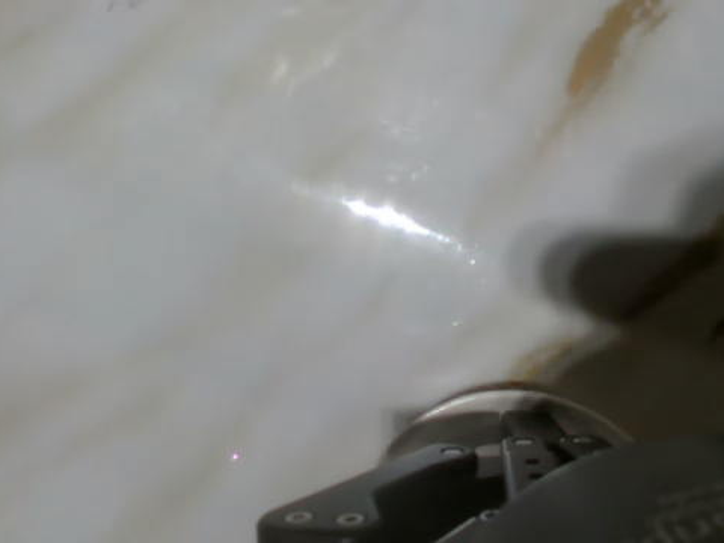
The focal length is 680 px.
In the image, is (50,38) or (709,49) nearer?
(709,49)

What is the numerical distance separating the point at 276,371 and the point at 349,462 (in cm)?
4.0

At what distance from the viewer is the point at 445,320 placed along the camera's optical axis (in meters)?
0.226

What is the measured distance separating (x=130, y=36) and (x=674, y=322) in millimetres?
203

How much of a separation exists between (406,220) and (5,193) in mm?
140

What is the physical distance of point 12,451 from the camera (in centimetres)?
25.3

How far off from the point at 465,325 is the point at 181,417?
103 millimetres

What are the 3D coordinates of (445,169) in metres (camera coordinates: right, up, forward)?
(0.028, 0.034, 0.223)

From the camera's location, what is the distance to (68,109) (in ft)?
0.792

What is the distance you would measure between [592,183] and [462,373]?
0.075m

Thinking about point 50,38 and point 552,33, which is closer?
point 552,33

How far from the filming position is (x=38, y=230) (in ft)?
0.807

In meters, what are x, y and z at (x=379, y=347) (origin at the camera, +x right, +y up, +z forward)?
(0.006, -0.026, 0.230)

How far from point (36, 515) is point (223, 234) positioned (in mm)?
122

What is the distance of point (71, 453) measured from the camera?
9.81 inches

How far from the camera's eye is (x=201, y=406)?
241mm

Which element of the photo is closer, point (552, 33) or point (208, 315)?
point (552, 33)

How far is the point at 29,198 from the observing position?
0.246 metres

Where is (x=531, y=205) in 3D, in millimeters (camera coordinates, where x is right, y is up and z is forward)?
(55, 21, 219)

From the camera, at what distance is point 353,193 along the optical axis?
0.749 ft

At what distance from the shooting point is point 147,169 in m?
0.238
